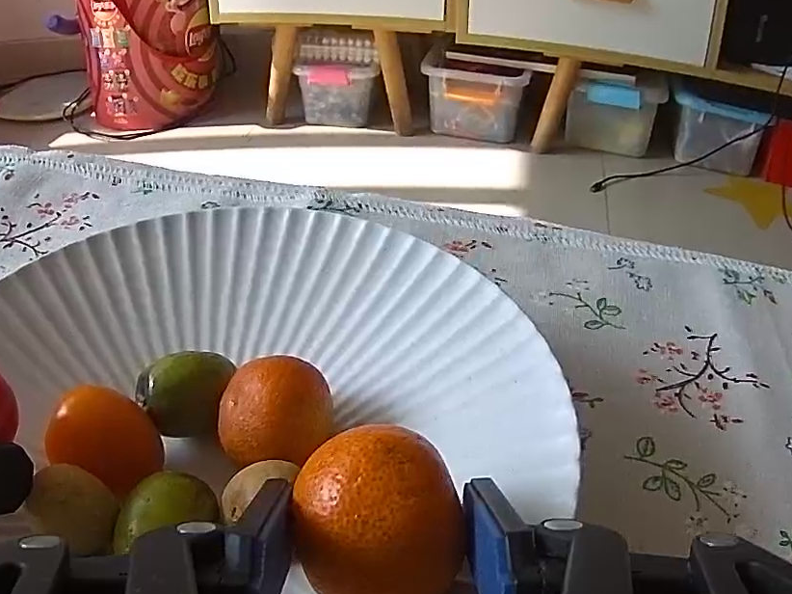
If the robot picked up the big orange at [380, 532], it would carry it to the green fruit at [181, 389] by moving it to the left in the frame.
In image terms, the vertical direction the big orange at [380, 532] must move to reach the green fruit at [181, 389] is up.
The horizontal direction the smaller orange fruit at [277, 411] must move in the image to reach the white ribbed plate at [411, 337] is right.
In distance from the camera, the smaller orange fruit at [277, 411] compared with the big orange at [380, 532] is farther.
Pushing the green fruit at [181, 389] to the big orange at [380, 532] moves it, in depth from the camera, closer
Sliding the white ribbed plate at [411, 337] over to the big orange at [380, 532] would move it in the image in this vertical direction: down.
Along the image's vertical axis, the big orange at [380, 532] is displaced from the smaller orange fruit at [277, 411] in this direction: down.
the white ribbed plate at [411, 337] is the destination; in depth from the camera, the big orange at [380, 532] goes farther
